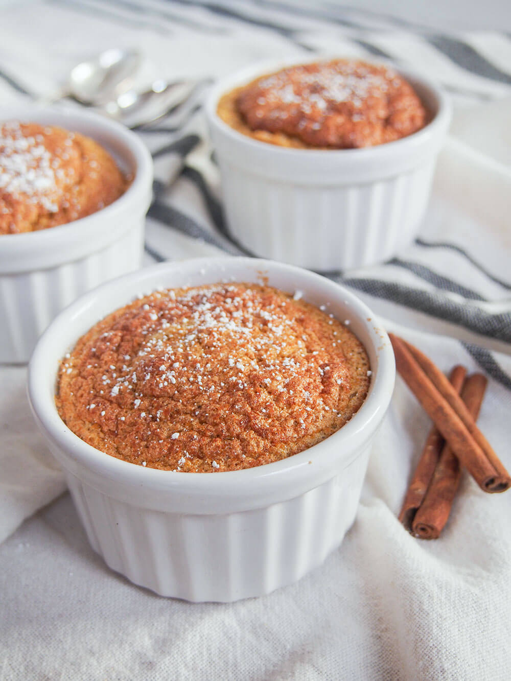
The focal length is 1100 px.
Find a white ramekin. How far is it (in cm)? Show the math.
Pixel: (214, 505)
Edge pixels: (28, 372), (347, 527)
Span in the image = √((347 − 28)² + (527 − 372)²) = 355 px
Real span ≈ 8.7 cm
Distance from the camera = focal length × real span ÷ span in the image = 1100 × 8.7 ÷ 355 = 27.0 cm
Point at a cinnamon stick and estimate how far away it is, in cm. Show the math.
Pixel: (447, 472)
Edge pixels: (424, 539), (481, 374)
Span in the image = √((481 − 424)² + (539 − 374)²) = 175 px
Real span ≈ 4.8 cm
Distance from the camera = focal length × real span ÷ span in the image = 1100 × 4.8 ÷ 175 = 30.2 cm
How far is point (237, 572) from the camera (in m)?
0.27
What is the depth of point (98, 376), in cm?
28.3
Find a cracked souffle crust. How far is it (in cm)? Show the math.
Pixel: (211, 378)
Edge pixels: (59, 392), (367, 367)
Span in the image = √((367 − 59)² + (392 − 367)²) = 309 px
Real span ≈ 7.8 cm
Distance from the camera = focal length × real span ÷ span in the image = 1100 × 7.8 ÷ 309 = 27.8 cm
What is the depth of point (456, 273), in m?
0.40
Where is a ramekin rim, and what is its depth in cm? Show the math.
Pixel: (224, 476)
Edge pixels: (36, 417), (393, 378)
Span in the image = √((393 − 36)² + (417 − 378)²) = 359 px
Real span ≈ 8.6 cm
Distance from the camera = focal length × real span ÷ span in the image = 1100 × 8.6 ÷ 359 = 26.4 cm
